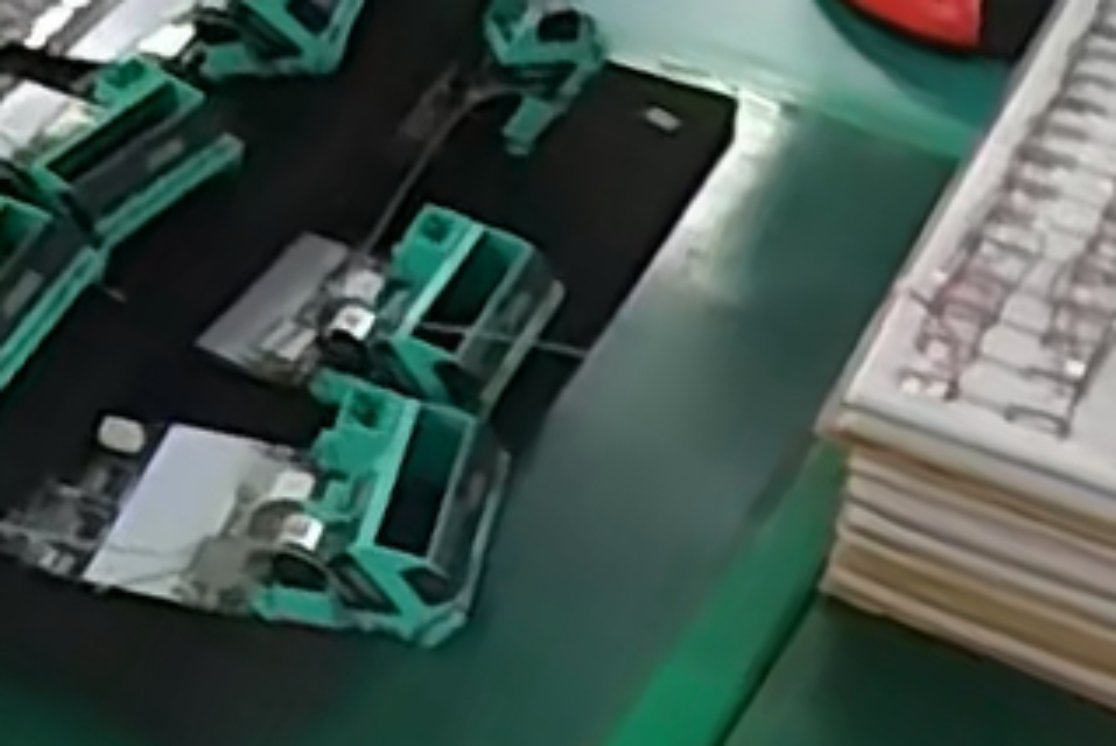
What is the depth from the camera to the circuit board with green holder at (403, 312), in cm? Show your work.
Opposite edges: (198, 345), (564, 289)
Real span across the view ≈ 12.4 cm
Apparent span = √((564 − 198)² + (345 − 289)²) = 370 px
Focal length ≈ 1980 px
Distance = focal length × real span ÷ apparent span = 1980 × 12.4 ÷ 370 = 66.4 cm
